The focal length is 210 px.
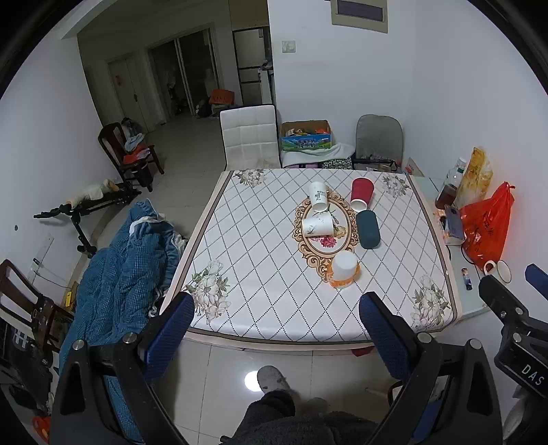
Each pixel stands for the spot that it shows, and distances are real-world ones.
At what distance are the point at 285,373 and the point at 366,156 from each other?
1.477m

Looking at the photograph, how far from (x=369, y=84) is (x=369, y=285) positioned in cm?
129.7

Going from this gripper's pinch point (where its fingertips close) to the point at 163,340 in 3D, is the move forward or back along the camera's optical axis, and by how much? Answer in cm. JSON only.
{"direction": "back", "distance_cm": 5.8}

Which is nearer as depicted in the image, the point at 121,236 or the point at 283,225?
the point at 283,225

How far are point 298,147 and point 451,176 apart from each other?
3.066ft

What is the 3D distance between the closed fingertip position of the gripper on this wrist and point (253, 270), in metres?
0.444

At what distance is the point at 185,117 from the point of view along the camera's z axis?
3813mm

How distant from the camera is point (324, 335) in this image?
43.6 centimetres

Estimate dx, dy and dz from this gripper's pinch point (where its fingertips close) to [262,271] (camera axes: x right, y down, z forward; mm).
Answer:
(-35, 70, 431)

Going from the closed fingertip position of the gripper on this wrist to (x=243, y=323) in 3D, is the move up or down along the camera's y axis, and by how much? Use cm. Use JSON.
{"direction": "down", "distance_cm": 18.3}

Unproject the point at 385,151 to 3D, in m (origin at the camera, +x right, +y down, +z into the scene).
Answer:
(0.793, -0.587, 1.299)

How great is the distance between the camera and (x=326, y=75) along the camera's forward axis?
105.7cm

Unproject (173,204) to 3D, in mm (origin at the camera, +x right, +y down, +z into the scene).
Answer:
(-1009, -280, 1898)

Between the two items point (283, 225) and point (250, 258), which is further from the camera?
point (283, 225)

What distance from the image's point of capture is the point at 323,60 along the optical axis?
971mm

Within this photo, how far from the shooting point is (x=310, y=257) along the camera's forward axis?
1.900 feet

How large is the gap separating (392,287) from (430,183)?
2.057 ft

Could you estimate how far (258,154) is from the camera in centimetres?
140.4

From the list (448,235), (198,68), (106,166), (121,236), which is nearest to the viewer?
(448,235)

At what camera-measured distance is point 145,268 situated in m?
0.859

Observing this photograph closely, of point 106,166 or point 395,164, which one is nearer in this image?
point 395,164

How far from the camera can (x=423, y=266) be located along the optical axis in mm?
514

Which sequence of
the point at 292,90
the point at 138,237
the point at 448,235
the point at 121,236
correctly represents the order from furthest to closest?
the point at 292,90 > the point at 121,236 > the point at 138,237 > the point at 448,235

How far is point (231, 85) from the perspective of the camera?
3.068m

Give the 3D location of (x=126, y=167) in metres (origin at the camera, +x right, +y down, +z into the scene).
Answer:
(-1.652, -0.722, 1.819)

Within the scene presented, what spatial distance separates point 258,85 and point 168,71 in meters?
2.141

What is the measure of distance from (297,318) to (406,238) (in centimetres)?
42.9
